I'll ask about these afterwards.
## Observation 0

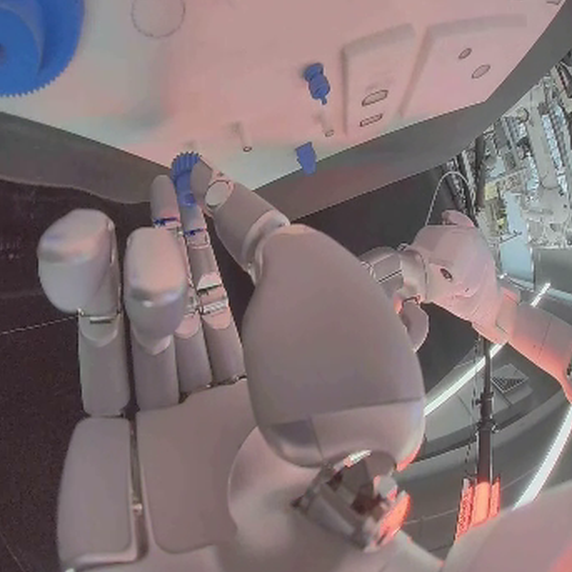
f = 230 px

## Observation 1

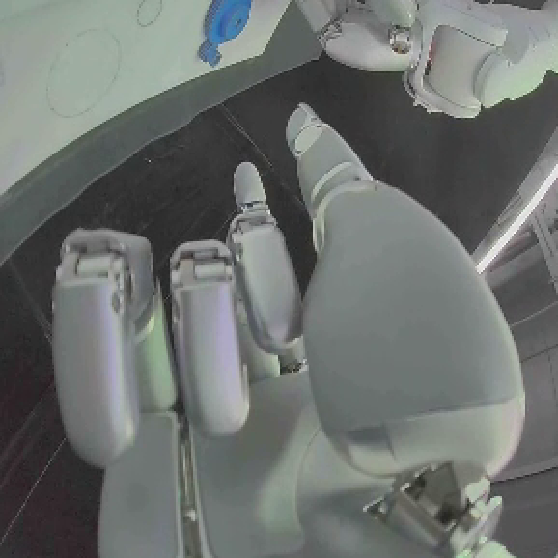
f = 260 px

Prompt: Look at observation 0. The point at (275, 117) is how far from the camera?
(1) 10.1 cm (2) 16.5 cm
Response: 2

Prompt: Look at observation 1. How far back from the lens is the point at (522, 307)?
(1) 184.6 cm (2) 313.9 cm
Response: 1

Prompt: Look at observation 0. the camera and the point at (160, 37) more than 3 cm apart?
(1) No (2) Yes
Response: 2

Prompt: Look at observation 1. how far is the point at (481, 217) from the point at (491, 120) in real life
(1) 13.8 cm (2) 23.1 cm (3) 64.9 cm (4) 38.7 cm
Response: 4

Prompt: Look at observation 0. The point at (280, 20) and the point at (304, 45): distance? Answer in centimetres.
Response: 2.5 cm.

